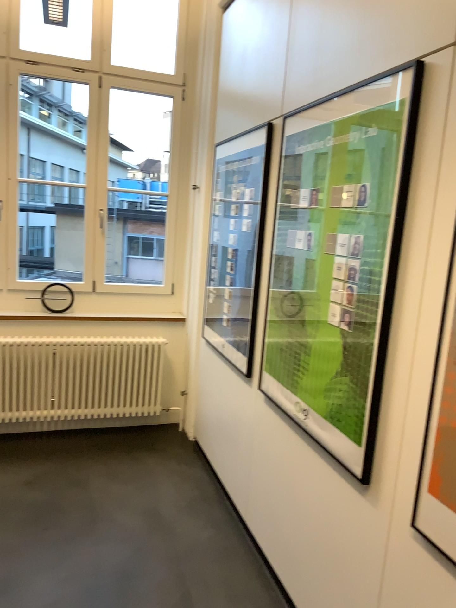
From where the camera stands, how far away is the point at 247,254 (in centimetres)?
277

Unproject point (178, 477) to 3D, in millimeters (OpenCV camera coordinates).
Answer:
(-310, 1139, 3203)

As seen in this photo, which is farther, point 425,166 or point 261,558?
point 261,558

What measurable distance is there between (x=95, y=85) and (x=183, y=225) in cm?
117

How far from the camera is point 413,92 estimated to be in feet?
4.84

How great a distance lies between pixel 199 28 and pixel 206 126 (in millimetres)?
886

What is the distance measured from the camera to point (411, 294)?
1478 millimetres

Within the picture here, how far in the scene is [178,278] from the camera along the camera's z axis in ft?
13.0

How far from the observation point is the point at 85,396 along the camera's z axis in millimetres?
3734

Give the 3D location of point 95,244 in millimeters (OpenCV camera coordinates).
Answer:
(-999, -399, 3830)

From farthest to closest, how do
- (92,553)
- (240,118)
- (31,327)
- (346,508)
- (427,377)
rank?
(31,327) > (240,118) > (92,553) > (346,508) > (427,377)

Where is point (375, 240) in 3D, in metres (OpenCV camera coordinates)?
(0.47, -0.18, 1.61)

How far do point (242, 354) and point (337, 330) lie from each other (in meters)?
1.06

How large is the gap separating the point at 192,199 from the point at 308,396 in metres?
2.16

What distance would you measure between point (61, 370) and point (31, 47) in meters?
2.27

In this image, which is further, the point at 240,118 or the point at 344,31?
the point at 240,118

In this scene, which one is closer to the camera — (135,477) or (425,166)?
(425,166)

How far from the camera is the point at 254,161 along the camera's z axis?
270 centimetres

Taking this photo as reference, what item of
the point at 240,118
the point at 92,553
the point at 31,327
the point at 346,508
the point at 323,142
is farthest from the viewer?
the point at 31,327

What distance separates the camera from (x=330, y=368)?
186 centimetres

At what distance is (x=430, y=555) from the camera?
137 centimetres

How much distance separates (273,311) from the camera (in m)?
2.43

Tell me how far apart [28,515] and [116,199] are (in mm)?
2255
